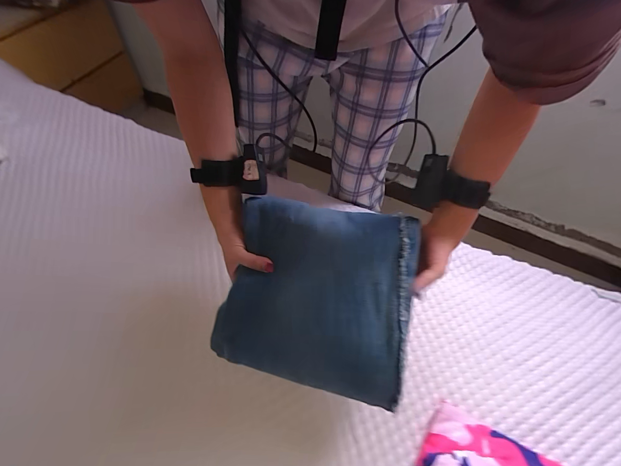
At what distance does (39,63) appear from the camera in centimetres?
92.2

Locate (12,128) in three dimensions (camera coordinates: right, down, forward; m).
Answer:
(-0.666, -0.234, 0.670)

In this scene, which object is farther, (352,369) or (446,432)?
(446,432)

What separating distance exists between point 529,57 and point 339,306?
0.298 metres

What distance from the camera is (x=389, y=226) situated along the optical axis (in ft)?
1.330

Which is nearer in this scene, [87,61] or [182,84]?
[182,84]

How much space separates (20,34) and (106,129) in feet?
1.738

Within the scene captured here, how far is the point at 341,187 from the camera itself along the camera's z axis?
0.658 m

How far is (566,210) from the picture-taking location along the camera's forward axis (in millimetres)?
976

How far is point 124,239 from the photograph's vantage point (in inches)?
23.33

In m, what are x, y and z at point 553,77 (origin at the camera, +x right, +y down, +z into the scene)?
(0.191, -0.122, 0.236)

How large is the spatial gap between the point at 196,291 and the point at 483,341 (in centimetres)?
51.6

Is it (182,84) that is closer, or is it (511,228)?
(182,84)

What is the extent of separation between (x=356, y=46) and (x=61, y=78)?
1046mm

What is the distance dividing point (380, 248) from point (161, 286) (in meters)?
0.397

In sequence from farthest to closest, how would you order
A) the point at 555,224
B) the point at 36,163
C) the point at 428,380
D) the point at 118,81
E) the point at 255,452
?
the point at 118,81, the point at 555,224, the point at 36,163, the point at 428,380, the point at 255,452

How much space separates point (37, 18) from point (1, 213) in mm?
794

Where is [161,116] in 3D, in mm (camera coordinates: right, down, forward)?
(-664, -521, 1337)

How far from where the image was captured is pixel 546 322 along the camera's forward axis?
560 millimetres

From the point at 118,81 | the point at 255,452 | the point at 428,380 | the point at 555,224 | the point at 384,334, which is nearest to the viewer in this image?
the point at 384,334

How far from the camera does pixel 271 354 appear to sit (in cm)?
37.6

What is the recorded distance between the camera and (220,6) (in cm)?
46.6

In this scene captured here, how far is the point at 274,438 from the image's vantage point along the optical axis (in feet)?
1.455
